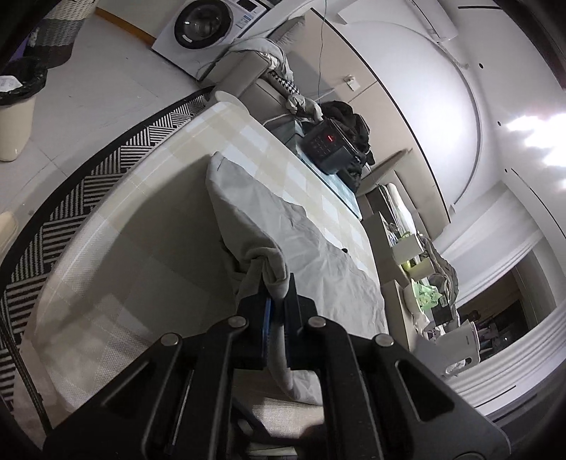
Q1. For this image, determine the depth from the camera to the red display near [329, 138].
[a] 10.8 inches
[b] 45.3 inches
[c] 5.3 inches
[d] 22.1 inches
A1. b

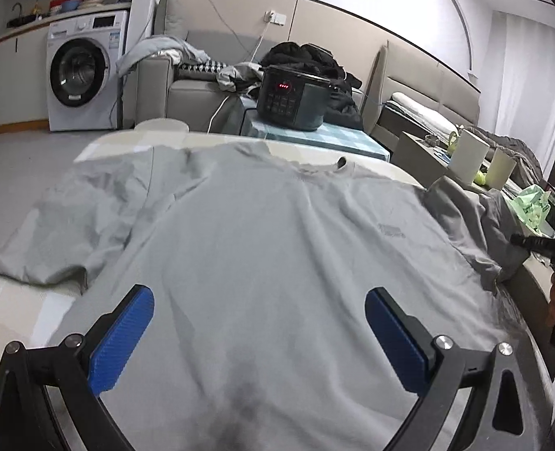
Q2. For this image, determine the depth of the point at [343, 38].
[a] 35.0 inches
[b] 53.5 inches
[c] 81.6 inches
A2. c

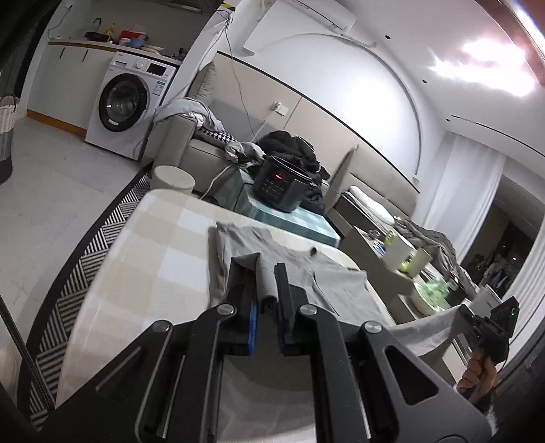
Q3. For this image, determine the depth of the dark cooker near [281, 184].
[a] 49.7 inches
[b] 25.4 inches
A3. a

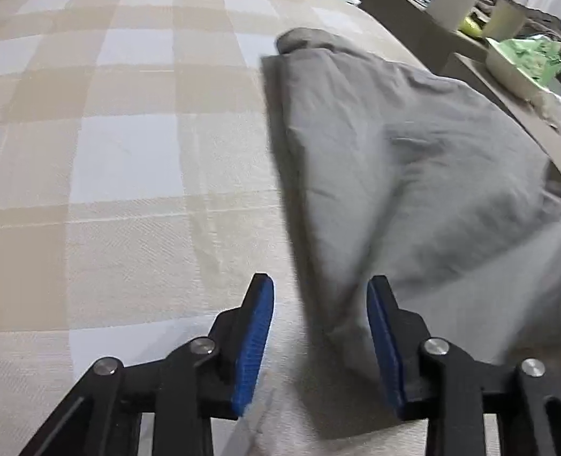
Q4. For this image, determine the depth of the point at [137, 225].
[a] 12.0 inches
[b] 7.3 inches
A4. b

